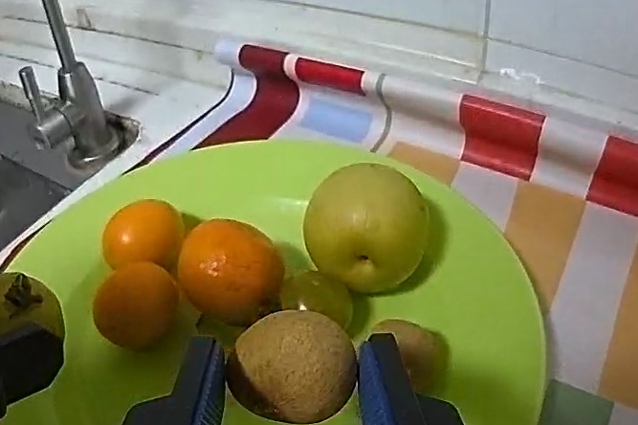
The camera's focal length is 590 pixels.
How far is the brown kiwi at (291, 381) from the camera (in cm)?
12.6
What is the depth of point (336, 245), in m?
0.215
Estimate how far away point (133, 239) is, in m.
0.234
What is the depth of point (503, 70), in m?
0.284
